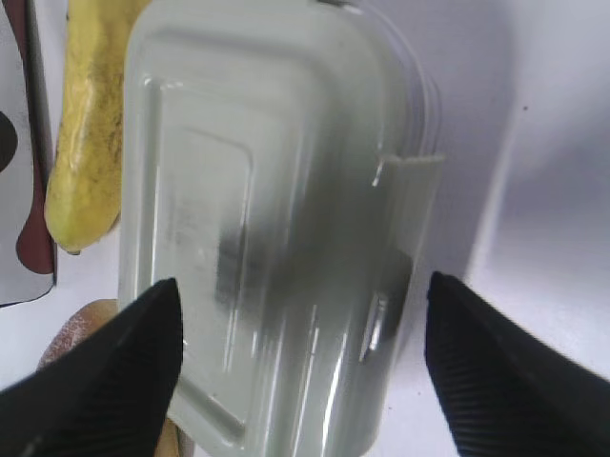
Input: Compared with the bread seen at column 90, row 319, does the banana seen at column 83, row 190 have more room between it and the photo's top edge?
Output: no
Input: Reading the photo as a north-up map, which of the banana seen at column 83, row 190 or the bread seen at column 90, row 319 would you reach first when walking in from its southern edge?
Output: the bread
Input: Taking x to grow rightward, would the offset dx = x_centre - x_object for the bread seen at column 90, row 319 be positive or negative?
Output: positive
